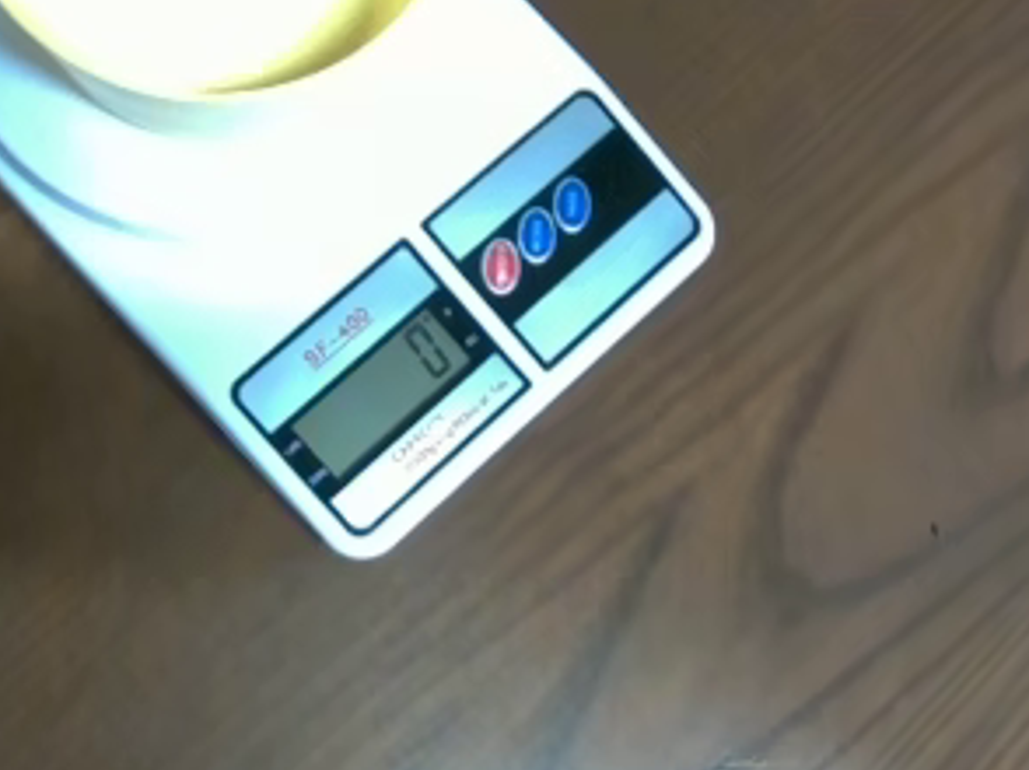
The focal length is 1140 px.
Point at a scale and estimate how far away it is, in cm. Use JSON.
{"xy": [379, 257], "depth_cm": 32.0}
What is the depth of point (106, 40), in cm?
25.9
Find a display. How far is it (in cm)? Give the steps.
Position in the image: (418, 362)
Edge pixels: (313, 454), (449, 334)
Apparent size = sqrt((449 - 313)^2 + (454 - 334)^2) = 181 px
Physical size: about 5.2 cm
Distance = focal length * physical size / apparent size = 1140 * 5.2 / 181 = 32.8 cm
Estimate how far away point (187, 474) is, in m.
0.328
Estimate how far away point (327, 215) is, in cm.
31.8
